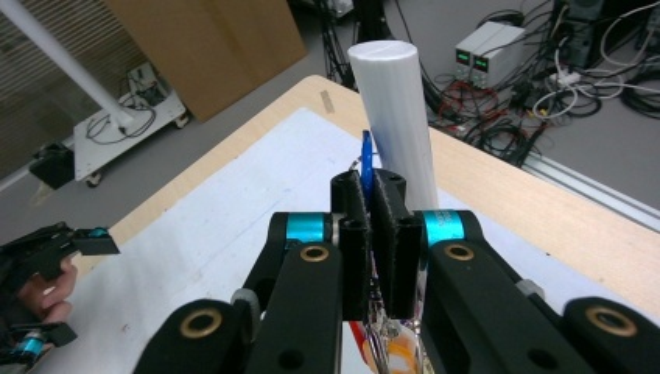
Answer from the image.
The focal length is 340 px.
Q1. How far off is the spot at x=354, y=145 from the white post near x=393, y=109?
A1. I get 35 cm.

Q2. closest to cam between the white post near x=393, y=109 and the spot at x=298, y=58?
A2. Closer: the white post near x=393, y=109

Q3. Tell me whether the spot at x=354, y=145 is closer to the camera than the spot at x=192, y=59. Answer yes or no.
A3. Yes.

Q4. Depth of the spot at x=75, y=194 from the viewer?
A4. About 177 cm.

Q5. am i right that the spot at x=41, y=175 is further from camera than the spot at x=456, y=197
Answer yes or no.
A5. Yes.

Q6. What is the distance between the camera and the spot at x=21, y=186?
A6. Somewhere near 202 cm.

